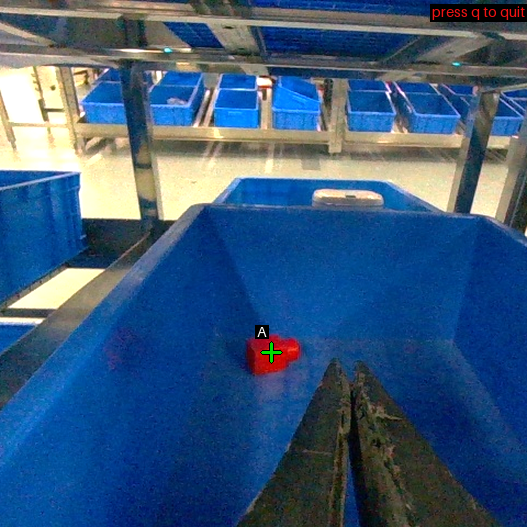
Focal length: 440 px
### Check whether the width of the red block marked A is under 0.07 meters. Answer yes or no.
yes

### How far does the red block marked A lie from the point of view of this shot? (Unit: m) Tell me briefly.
Close to 0.487 meters.

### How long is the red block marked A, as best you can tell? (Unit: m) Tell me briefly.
Somewhere around 0.063 meters.

